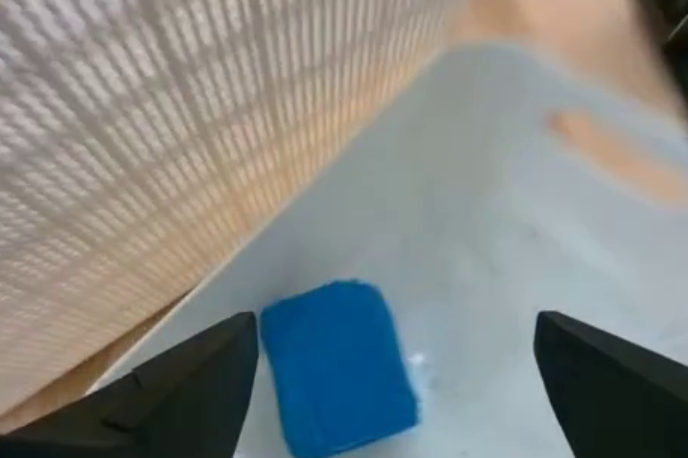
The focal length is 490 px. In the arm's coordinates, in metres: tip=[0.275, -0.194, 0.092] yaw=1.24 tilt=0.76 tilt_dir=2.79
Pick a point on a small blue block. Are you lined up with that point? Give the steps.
Small blue block: pixel (339, 371)
Spot straight below the gripper: (383, 373)
Gap right in the image ≈ -0.015 m
Gap up in the image ≈ 0.000 m
Image right, in the arm's axes = (cos(yaw), sin(yaw)) = (cos(1.24), sin(1.24)) = (0.325, 0.946)
Image up, in the arm's axes = (-sin(yaw), cos(yaw)) = (-0.946, 0.325)
Move = gap right * image right + gap up * image up = -0.015 * (0.325, 0.946) + 0.000 * (-0.946, 0.325) = (-0.005, -0.014) m
Target = tip + move = (0.275, -0.194) + (-0.005, -0.014) = (0.270, -0.208) m
Distance to move = sqrt((-0.005)^2 + (-0.014)^2) = 0.015 m
Lined up (within 0.02 m)? 0.015 < 0.02, so yes
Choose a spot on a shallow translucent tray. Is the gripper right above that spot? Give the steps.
Shallow translucent tray: pixel (592, 271)
Spot straight below the gripper: (383, 373)
Gap right in the image ≈ 0.102 m
Gap up in the image ≈ 0.053 m
Image right, in the arm's axes = (cos(yaw), sin(yaw)) = (cos(1.24), sin(1.24)) = (0.325, 0.946)
Image up, in the arm's axes = (-sin(yaw), cos(yaw)) = (-0.946, 0.325)
Move = gap right * image right + gap up * image up = 0.102 * (0.325, 0.946) + 0.053 * (-0.946, 0.325) = (-0.017, 0.114) m
Target = tip + move = (0.275, -0.194) + (-0.017, 0.114) = (0.258, -0.080) m
Distance to move = sqrt((-0.017)^2 + 0.114^2) = 0.115 m
Lined up (within 0.02 m)? 0.115 >= 0.02, so no
